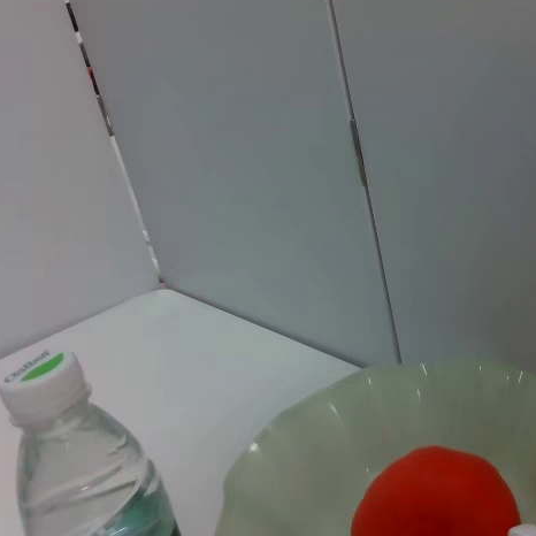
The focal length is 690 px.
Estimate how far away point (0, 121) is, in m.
0.689
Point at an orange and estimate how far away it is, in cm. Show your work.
Location: (433, 495)
Edges: (367, 490), (510, 490)
Apparent span = 510 - 367 = 143 px
Real span ≈ 7.2 cm
Distance from the camera = focal length · real span / apparent span = 690 · 7.2 / 143 = 34.7 cm
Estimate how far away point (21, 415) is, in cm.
28.1
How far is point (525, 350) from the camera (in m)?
0.441
